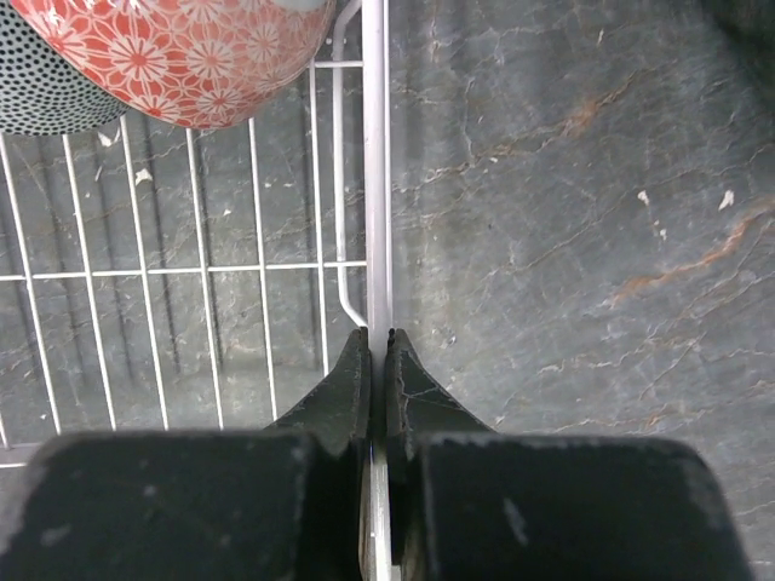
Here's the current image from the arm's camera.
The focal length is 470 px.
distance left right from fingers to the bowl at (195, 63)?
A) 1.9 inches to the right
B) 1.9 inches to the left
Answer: B)
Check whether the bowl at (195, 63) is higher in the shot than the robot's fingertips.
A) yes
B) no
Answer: A)
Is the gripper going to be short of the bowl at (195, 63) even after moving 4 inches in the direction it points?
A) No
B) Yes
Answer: A)
